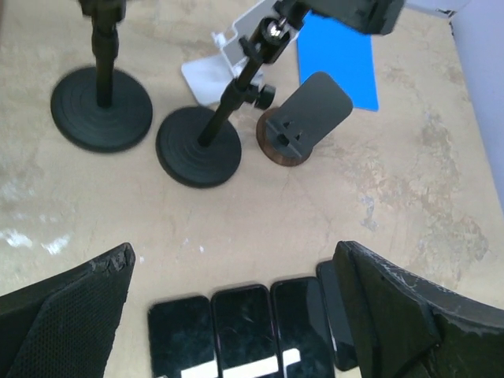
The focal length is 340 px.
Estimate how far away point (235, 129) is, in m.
0.48
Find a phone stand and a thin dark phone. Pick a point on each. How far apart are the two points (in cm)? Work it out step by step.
Phone stand: pixel (101, 102), depth: about 38.0 cm
Thin dark phone: pixel (183, 348), depth: about 37.2 cm
Gap in the image plane: about 28.9 cm
Depth gap = 38.0 - 37.2 = 0.8 cm
Distance = sqrt(gap in the image plane^2 + depth gap^2) = sqrt(28.9^2 + 0.8^2) = 28.9 cm
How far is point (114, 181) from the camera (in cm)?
39.5
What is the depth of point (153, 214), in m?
0.40
